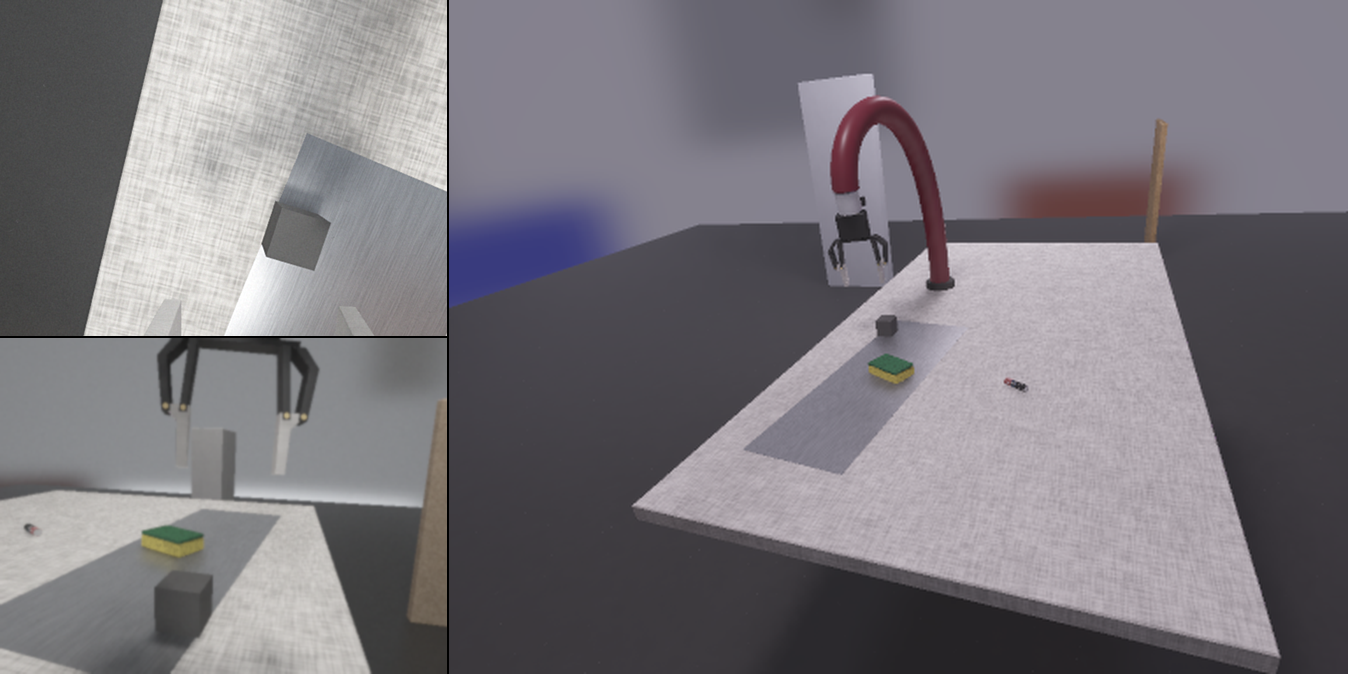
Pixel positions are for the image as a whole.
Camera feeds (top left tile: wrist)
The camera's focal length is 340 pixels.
Give me the side offset to the block at pixel (295, 235), measured from the fingertips. Use inches.
right: 1.2 inches
wrist view, how much up or down to line the jaws with the block at pixel (295, 235), in inches?
up: 0.4 inches
How far does the hand need to go straight ahead to be even with the block at pixel (295, 235), in inches?
about 4.0 inches
